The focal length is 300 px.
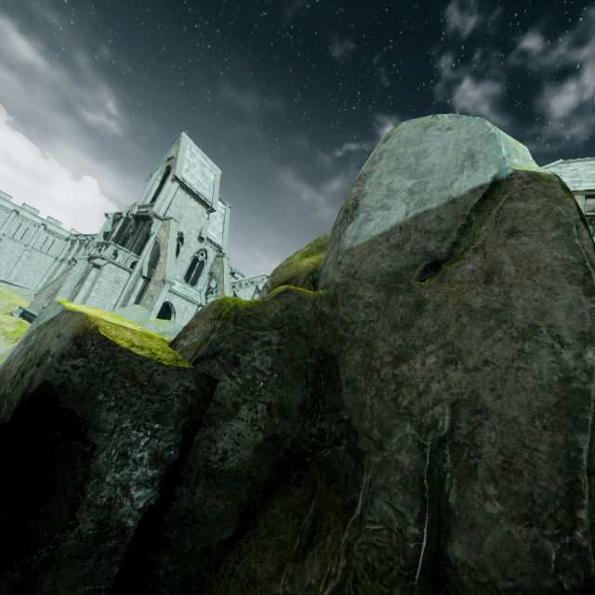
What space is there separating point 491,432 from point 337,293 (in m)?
1.59

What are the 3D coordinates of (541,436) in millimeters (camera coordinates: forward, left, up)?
(1774, -1456, -829)

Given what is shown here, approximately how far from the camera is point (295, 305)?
9.58ft

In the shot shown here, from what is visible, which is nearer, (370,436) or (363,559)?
(363,559)

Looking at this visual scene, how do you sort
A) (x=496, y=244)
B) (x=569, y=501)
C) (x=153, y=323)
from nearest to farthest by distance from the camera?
(x=569, y=501) < (x=496, y=244) < (x=153, y=323)

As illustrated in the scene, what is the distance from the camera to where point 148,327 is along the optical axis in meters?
18.7

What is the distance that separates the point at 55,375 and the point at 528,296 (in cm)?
344

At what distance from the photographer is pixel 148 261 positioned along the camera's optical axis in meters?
26.9

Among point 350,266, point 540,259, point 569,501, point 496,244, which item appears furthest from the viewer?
point 350,266

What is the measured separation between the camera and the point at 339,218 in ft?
12.2

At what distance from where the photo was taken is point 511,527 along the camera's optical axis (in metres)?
1.70

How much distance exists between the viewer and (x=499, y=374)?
6.43 feet

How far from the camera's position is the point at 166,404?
93.7 inches

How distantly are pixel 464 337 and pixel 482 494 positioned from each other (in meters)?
0.96

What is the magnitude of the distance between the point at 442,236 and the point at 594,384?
59.8 inches

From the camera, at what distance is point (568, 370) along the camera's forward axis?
5.99ft

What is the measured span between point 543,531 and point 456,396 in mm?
776

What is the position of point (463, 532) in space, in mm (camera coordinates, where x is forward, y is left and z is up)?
(1783, -995, -1407)

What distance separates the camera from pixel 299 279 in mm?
4008

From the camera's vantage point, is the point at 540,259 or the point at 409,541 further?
the point at 540,259

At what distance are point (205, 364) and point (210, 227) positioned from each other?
3237 centimetres

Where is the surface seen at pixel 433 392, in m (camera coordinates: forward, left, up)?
(2.06, -0.94, -0.66)

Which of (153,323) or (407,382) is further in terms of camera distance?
(153,323)
